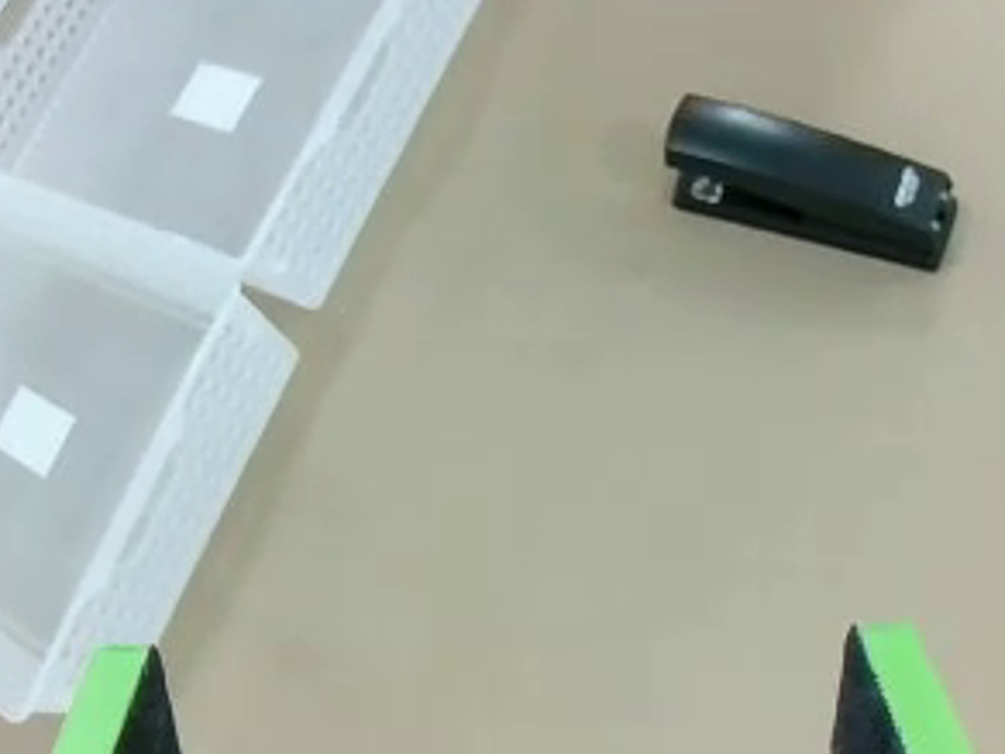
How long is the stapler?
~4.6 in
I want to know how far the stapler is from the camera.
~18.4 in
